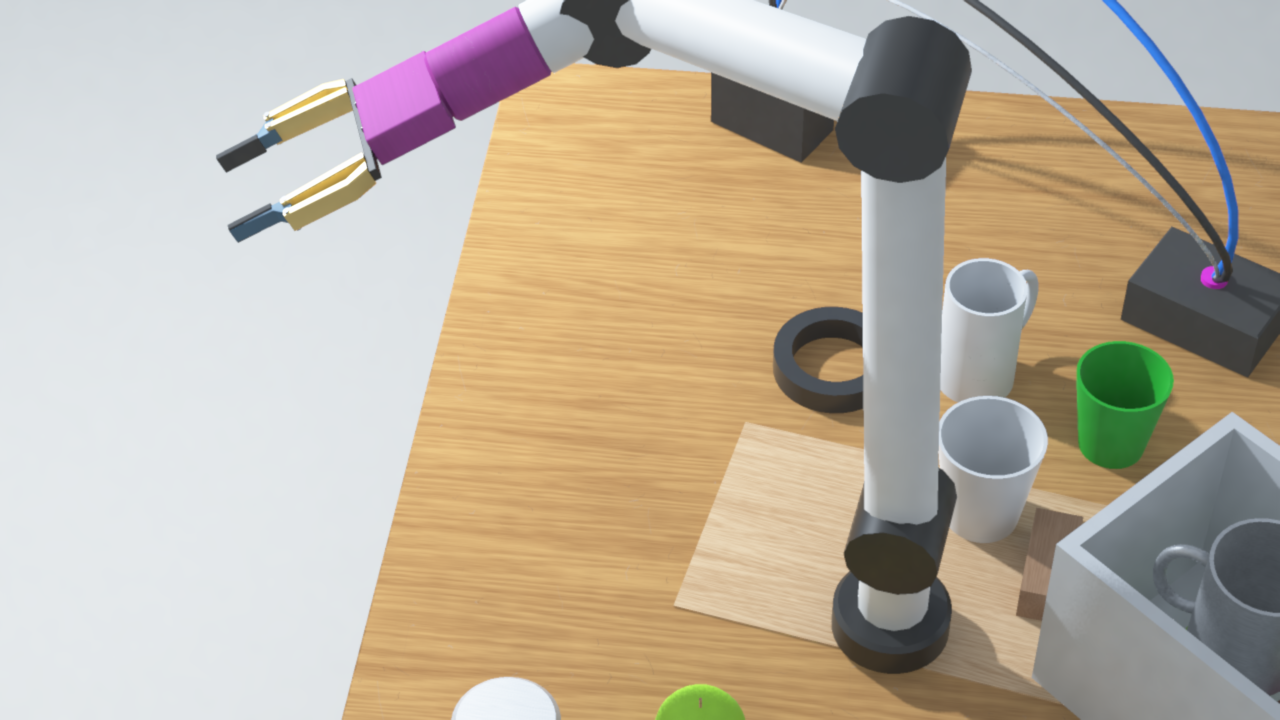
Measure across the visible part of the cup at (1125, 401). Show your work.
True span ≈ 10.8 cm
Endpoints: (1125, 341), (1125, 467)
Span in the image = 467 - 341 = 126 px
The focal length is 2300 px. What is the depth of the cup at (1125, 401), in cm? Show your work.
Distance from the camera = focal length * true span / span in the image = 2300 * 10.8 / 126 = 197.1 cm
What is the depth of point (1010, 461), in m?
1.93
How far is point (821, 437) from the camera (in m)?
2.01
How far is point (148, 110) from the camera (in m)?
3.67
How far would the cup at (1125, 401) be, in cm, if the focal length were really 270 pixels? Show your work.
Distance from the camera = focal length * true span / span in the image = 270 * 10.8 / 126 = 23.1 cm
